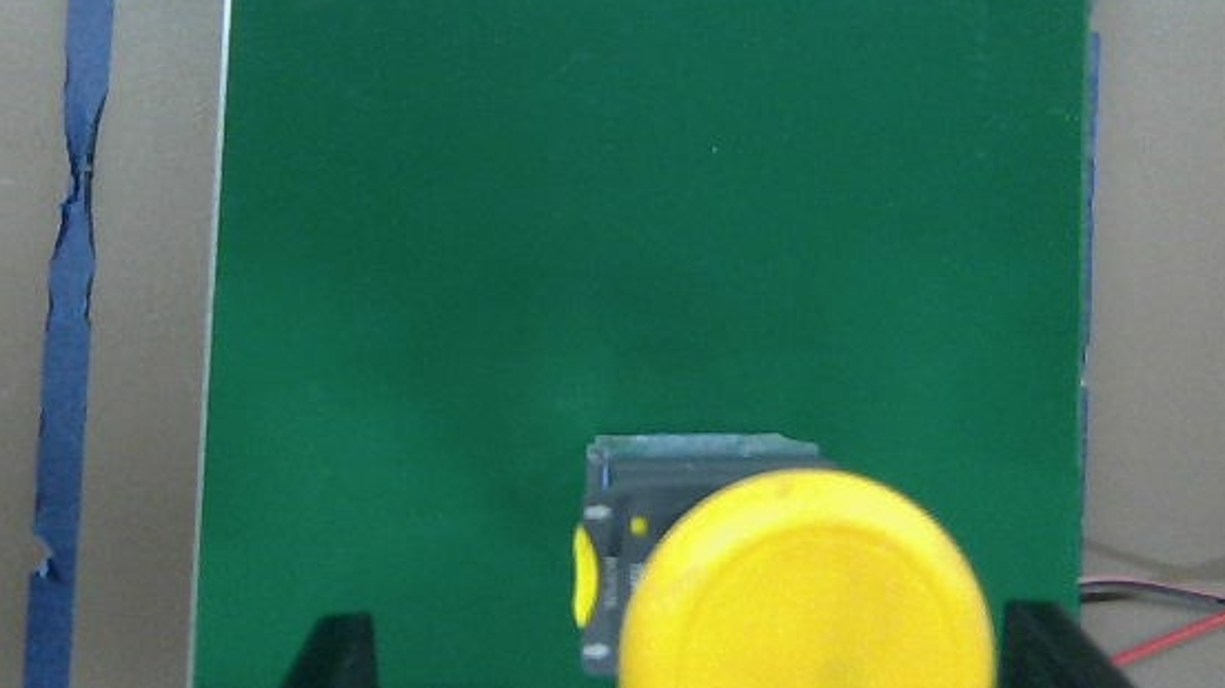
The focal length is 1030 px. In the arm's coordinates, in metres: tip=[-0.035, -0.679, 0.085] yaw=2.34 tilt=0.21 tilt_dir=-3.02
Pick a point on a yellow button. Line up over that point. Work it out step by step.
Yellow button: pixel (811, 653)
Spot straight below the gripper: (683, 638)
Offset right in the picture ≈ 0.004 m
Offset up in the picture ≈ 0.013 m
Picture right, in the arm's axes = (cos(yaw), sin(yaw)) = (cos(2.34), sin(2.34)) = (-0.696, 0.718)
Picture up, in the arm's axes = (-sin(yaw), cos(yaw)) = (-0.718, -0.696)
Move = offset right * picture right + offset up * picture up = 0.004 * (-0.696, 0.718) + 0.013 * (-0.718, -0.696) = (-0.012, -0.006) m
Goal = tip + move = (-0.035, -0.679) + (-0.012, -0.006) = (-0.047, -0.685) m
Length of the move = sqrt((-0.012)^2 + (-0.006)^2) = 0.013 m
Lined up already (within 0.02 m)? 0.013 < 0.02, so yes
